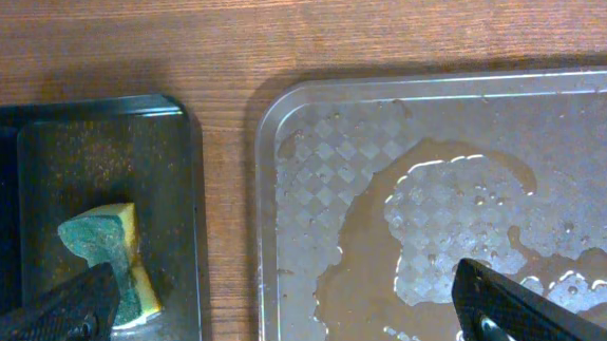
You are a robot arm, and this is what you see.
### how far ahead along the gripper direction is the narrow black tray near (88, 158)
Give it in centimetres.
Around 19.8 cm.

### left or right of the gripper, the narrow black tray near (88, 158)?
Left.

